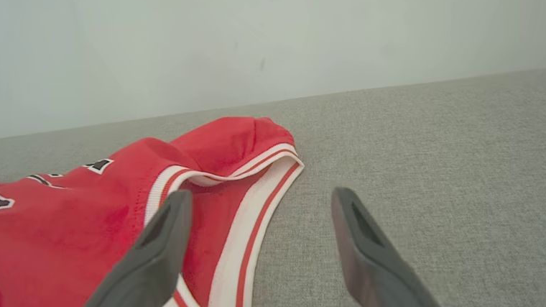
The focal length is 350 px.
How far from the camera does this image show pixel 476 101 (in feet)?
1.040

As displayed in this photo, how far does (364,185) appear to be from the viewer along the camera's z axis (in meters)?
0.235

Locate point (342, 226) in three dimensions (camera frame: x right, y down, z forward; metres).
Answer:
(0.020, 0.020, 0.097)

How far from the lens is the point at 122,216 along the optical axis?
0.190 meters

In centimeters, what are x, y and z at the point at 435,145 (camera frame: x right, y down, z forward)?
(12.0, -0.6, 26.1)

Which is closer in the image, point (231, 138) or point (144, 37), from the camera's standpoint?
point (231, 138)

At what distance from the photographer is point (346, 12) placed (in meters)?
0.506

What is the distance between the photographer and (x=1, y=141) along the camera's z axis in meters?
0.484

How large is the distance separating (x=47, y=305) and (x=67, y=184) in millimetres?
91

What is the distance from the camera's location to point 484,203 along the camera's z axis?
0.203m

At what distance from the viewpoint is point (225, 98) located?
0.590 m

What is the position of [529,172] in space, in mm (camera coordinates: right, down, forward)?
(163, 12, 220)

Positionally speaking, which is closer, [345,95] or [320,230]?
[320,230]

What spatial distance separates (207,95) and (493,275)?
501 mm

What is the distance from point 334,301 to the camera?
16.8 cm

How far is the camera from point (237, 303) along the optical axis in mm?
174

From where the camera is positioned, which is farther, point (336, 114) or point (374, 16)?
point (374, 16)

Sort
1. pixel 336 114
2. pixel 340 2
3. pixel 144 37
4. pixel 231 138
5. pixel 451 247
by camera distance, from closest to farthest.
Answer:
pixel 451 247, pixel 231 138, pixel 336 114, pixel 340 2, pixel 144 37

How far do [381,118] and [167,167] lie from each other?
19.5 cm

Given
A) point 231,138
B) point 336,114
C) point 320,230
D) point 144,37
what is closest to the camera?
point 320,230

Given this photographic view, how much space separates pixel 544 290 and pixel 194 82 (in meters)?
0.530

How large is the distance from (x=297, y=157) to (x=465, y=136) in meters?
0.130
